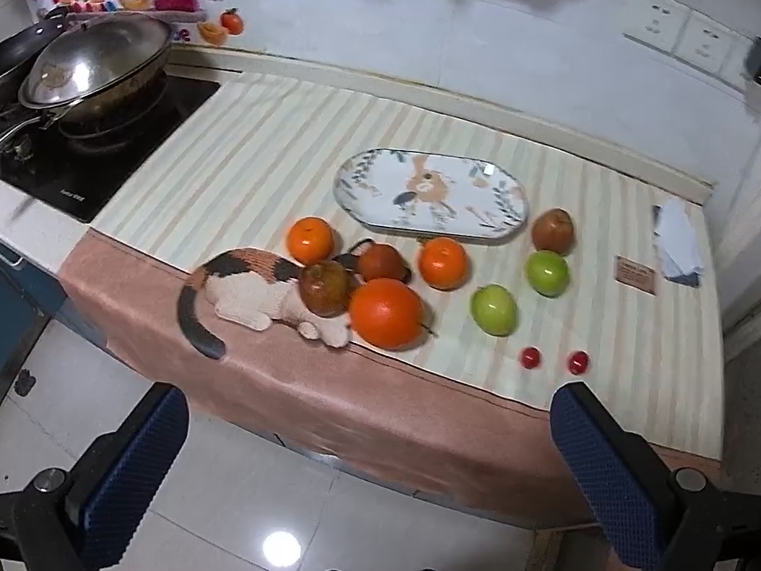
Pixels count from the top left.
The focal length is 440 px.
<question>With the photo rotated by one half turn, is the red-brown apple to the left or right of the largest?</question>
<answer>left</answer>
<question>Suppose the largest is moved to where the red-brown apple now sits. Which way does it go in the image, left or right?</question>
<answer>right</answer>
